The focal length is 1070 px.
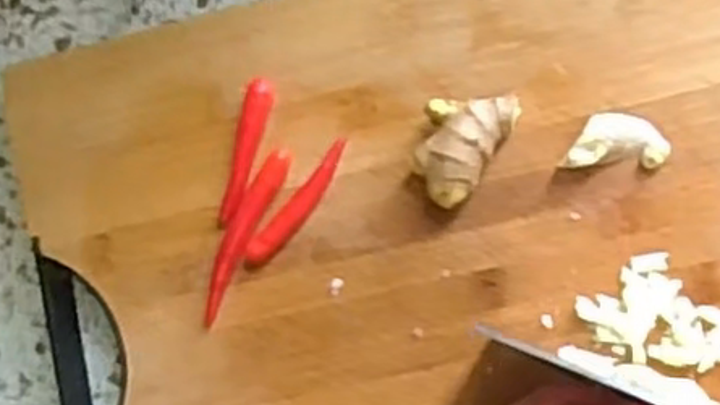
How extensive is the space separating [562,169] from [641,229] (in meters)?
0.044

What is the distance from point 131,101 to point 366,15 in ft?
0.391

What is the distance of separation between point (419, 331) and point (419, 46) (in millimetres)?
129

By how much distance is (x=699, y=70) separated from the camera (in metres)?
0.457

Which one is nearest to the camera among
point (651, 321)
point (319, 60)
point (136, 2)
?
point (651, 321)

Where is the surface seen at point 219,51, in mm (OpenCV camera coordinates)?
(-65, -70, 511)

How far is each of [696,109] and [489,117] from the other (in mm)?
91

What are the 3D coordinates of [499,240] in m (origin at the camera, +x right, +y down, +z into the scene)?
(0.062, 0.017, 0.473)

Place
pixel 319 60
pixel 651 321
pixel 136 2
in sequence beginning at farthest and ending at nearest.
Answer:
pixel 136 2 > pixel 319 60 > pixel 651 321

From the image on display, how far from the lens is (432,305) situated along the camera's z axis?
0.477 meters

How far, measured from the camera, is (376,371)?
0.482m

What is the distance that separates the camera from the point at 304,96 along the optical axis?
0.498m

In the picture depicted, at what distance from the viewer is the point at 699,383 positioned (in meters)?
0.446

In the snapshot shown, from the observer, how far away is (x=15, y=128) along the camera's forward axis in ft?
1.766

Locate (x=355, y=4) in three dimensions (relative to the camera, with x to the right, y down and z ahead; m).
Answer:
(-0.002, -0.091, 0.494)

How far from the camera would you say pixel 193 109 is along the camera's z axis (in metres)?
0.514

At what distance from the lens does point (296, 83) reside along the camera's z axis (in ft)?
1.638

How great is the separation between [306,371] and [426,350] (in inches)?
2.20

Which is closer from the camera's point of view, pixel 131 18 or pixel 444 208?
pixel 444 208

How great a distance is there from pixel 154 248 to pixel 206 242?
25mm

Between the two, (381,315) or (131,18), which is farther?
(131,18)

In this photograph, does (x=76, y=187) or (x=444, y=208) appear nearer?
(x=444, y=208)

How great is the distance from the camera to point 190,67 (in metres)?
0.514
